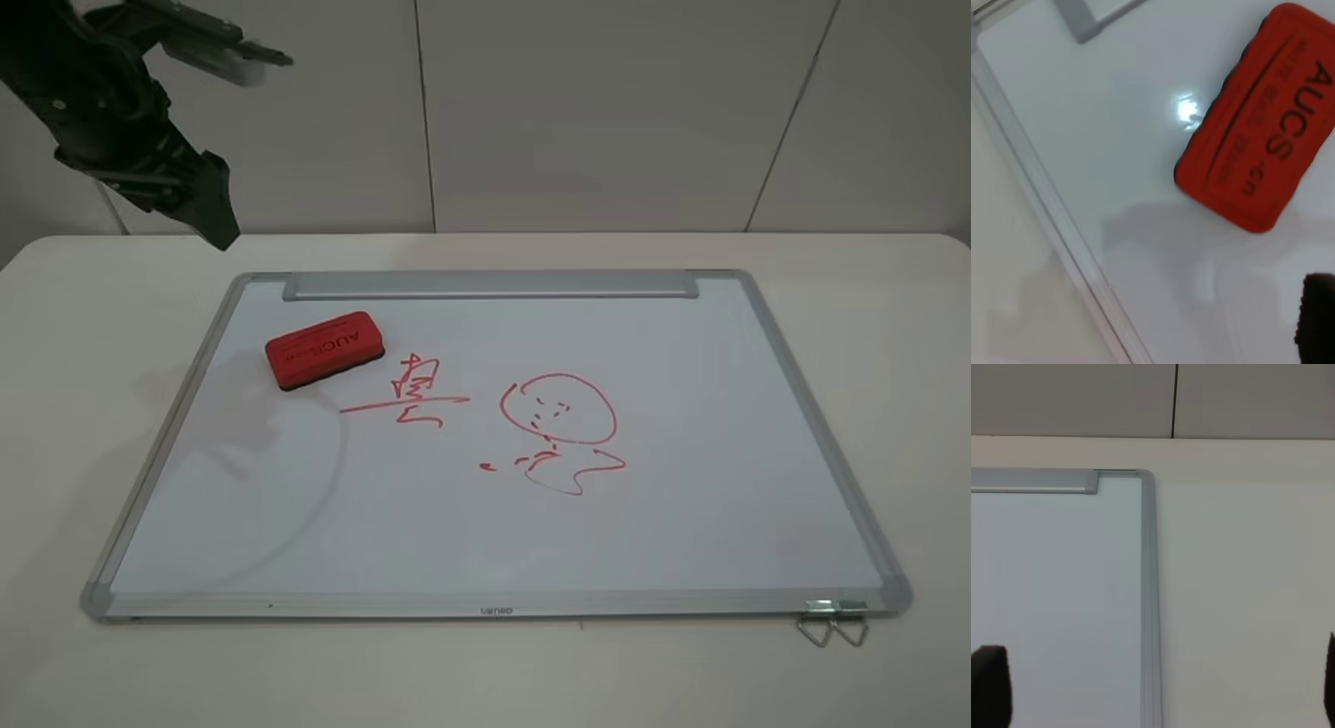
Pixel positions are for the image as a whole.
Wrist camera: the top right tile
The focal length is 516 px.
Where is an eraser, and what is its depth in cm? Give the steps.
Pixel: (1275, 114)
Edge pixels: (1215, 211), (1330, 22)
Size in the image = √((1330 − 1215)² + (211 − 22)²) = 221 px
Actual size ≈ 10.2 cm
Depth = focal length × actual size ÷ size in the image = 516 × 10.2 ÷ 221 = 23.8 cm
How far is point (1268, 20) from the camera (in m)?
0.247
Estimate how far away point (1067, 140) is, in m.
0.271
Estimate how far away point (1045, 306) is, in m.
0.271
